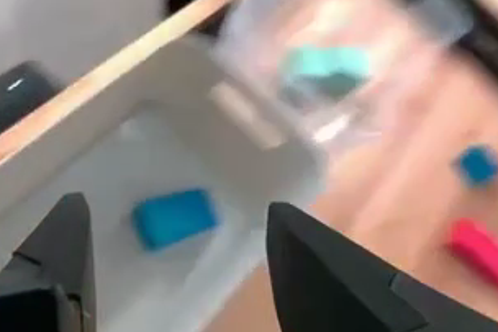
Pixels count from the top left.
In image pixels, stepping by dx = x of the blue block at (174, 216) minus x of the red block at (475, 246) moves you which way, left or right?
Left

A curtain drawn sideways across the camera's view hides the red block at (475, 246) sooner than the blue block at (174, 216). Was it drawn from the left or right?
Right

